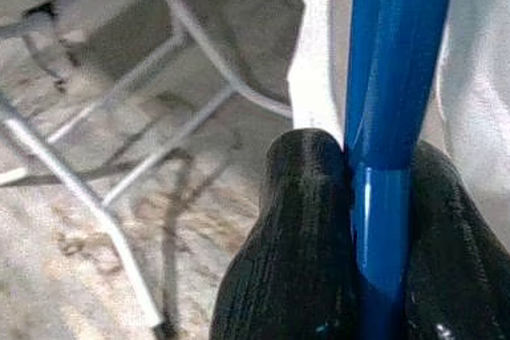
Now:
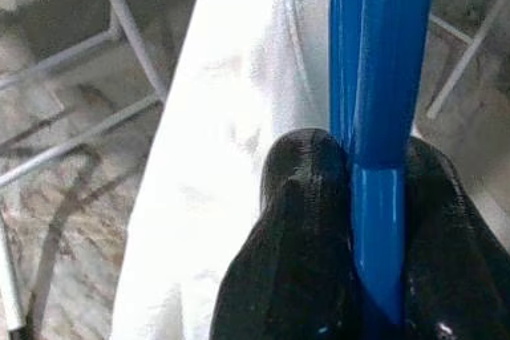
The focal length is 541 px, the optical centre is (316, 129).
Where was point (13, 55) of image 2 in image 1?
[94, 81]
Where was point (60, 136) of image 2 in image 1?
[152, 145]
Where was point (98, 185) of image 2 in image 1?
[198, 183]
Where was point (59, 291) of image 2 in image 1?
[186, 285]
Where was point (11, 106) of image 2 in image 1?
[103, 129]
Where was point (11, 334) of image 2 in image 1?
[154, 330]
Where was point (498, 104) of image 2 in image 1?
out of view
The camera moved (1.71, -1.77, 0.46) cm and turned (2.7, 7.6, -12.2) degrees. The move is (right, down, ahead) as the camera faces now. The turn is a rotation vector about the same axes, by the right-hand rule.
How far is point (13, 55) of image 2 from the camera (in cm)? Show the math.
Match in image 1: (94, 81)
Lens distortion: small
Without the rotation = (94, 81) rotated by (-2.7, -7.6, 12.2) degrees = (21, 48)
Disparity in x = 21 - 13 = 8 px, too small to triangulate
Estimated depth ≈ 125.2 cm
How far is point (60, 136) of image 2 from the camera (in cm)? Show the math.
Match in image 1: (152, 145)
Lens distortion: small
Without the rotation = (152, 145) rotated by (-2.7, -7.6, 12.2) degrees = (68, 127)
Disparity in y = 127 - 136 = -9 px, too small to triangulate
Estimated depth ≈ 110.6 cm
